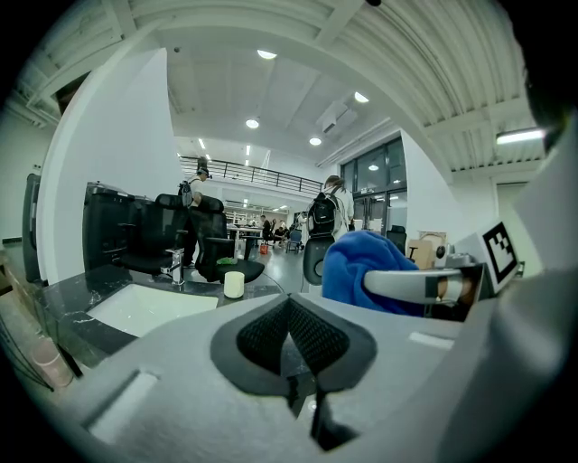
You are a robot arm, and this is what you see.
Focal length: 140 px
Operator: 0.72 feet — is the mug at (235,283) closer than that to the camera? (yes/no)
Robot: no
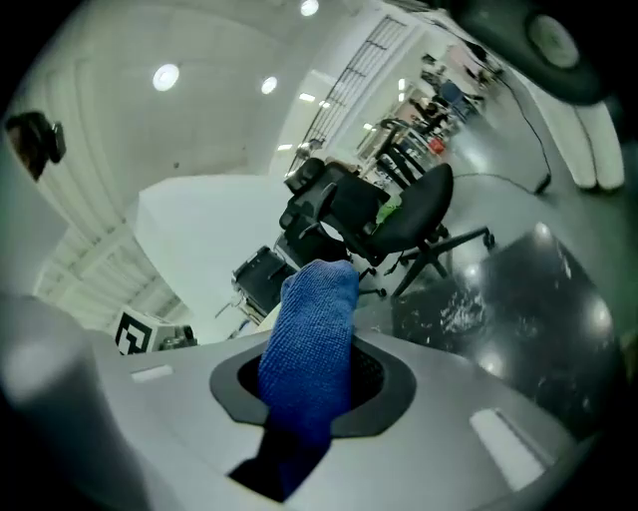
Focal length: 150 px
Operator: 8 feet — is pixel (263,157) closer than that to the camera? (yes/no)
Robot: no
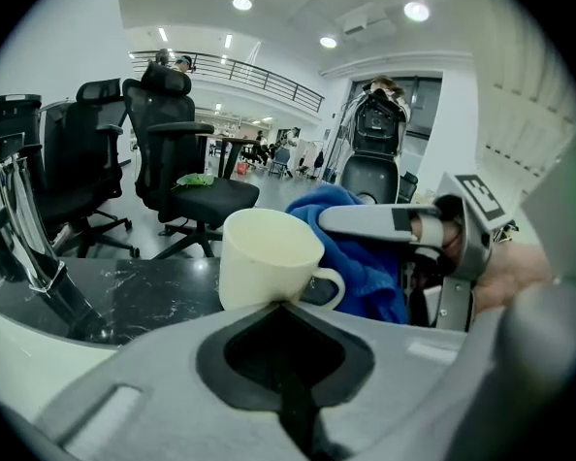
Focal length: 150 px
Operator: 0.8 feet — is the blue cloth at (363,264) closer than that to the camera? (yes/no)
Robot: yes
